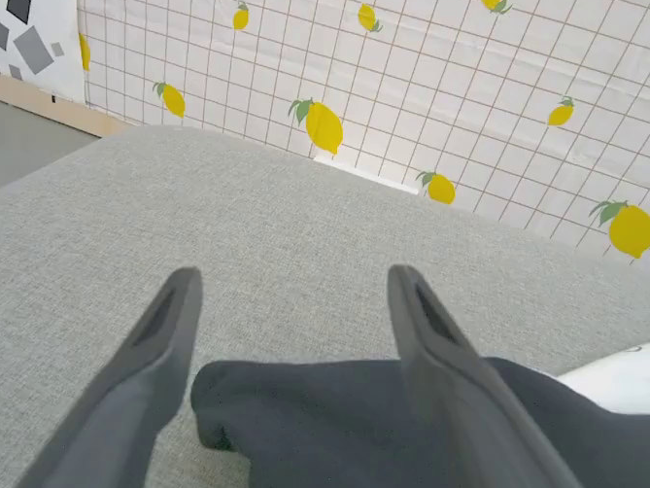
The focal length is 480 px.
Query: Estimate how far from the lens the spot at pixel (290, 71) is. Measure in inches. Round it. Reply in plain English.
Result: It's 36 inches away.
Query: Say the depth of the spot at pixel (473, 223). Measure in inches. Round it. Reply in plain English.
Result: It's roughly 17 inches from the lens.
Query: For the spot at pixel (508, 43) and the spot at pixel (436, 229), how much farther from the camera is the first? Measure in inches. Round it. Reply in plain English.
Result: 16 inches behind.
Query: I need the actual distance from the spot at pixel (508, 43) to the spot at pixel (473, 223), not the on-screen one. Measure in inches. Round it. Reply in plain English.
Result: Close to 21 inches.
Query: how much further back is the spot at pixel (85, 173) compared to the spot at pixel (363, 474)
Measure in inches. Round it. Reply in plain English.
Result: That's about 7 inches.
